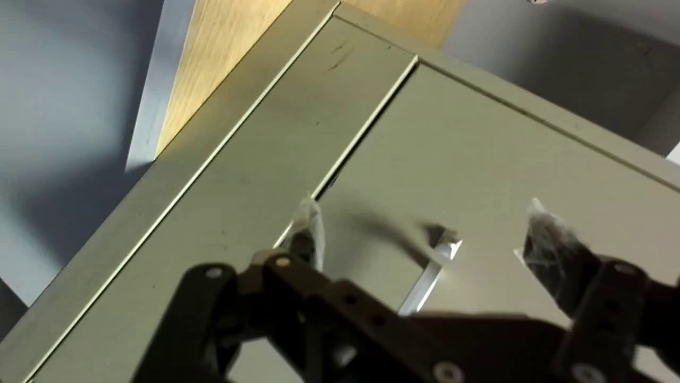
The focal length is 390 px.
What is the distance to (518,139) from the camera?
0.253 metres

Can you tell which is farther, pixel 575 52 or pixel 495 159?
pixel 575 52

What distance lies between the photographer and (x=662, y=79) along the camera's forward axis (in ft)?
2.536

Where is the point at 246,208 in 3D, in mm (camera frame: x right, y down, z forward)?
(-62, 11, 250)

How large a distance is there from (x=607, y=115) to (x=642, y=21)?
0.185m

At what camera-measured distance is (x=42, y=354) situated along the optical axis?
230 millimetres

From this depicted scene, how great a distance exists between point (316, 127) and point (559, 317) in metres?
0.186

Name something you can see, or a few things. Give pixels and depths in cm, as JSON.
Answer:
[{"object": "handle", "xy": [424, 287], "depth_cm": 23.0}]

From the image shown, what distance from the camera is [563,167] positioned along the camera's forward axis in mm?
245

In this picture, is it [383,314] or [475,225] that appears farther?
[475,225]

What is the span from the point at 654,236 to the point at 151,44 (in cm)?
30.7

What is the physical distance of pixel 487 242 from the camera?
0.236 m

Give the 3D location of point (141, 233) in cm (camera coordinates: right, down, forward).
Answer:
(-12.9, 2.6, 25.0)

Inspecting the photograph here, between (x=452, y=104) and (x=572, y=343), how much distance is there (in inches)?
8.24

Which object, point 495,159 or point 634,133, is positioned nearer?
point 495,159

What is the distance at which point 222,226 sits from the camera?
248 mm

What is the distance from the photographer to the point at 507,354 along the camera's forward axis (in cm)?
8.4

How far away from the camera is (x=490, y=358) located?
83 mm
